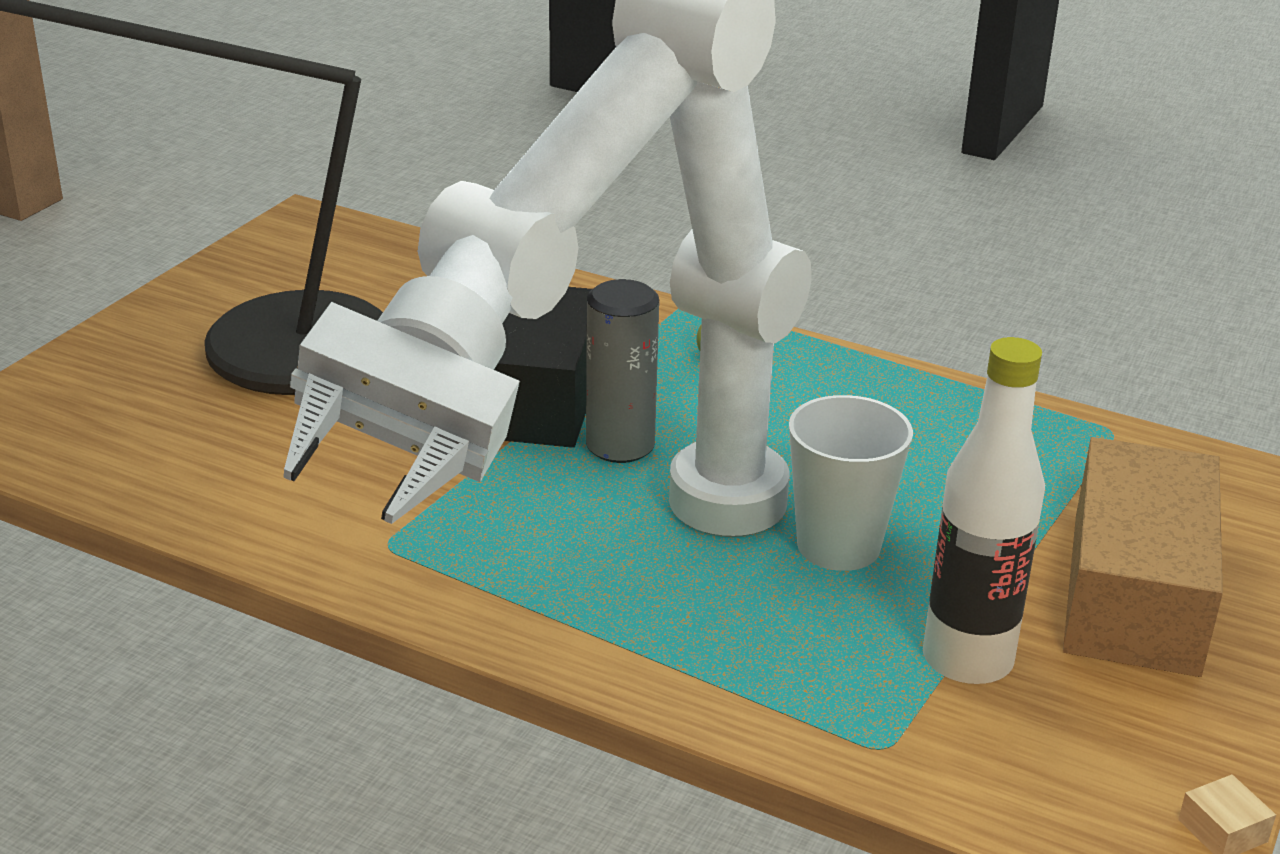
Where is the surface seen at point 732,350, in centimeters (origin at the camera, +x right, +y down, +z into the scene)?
(6.3, -5.2, 120.0)

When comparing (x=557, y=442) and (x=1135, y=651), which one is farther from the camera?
(x=557, y=442)

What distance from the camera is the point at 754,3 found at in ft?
3.363

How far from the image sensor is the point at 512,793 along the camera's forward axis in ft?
7.491

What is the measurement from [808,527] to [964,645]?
0.153m

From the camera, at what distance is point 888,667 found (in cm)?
114.9

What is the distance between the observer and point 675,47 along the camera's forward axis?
1.021 metres

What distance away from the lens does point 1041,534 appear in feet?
4.191

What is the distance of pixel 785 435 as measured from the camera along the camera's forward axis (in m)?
1.382

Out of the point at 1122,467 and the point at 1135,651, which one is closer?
the point at 1135,651

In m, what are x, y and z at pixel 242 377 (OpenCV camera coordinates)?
(-0.318, -0.040, 1.414)

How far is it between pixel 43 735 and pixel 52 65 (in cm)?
249.9

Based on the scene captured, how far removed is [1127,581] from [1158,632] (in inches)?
1.73

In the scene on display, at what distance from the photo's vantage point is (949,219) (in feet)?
12.302

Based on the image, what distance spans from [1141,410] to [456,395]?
2.369m

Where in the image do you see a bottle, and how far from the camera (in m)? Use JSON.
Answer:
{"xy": [988, 527], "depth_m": 1.072}

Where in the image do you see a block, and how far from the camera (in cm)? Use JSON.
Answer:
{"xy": [1226, 816], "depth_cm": 101.2}

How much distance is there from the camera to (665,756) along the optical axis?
1.093 m

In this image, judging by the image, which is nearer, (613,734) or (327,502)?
(613,734)
